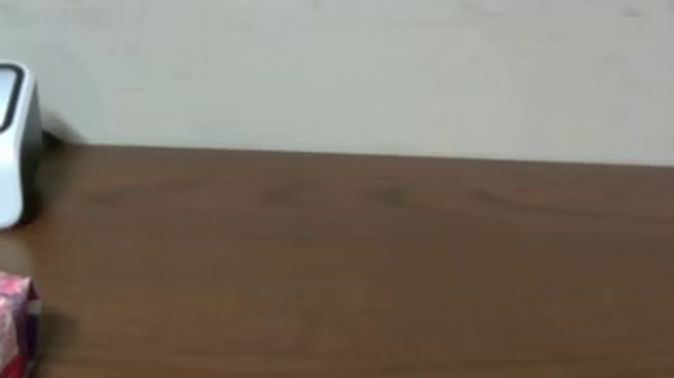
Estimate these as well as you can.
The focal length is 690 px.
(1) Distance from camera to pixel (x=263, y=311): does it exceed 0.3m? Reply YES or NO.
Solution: YES
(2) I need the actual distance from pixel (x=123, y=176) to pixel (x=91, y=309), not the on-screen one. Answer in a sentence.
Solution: I'd say 0.185m.
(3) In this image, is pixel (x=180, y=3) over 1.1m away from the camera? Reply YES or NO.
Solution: NO
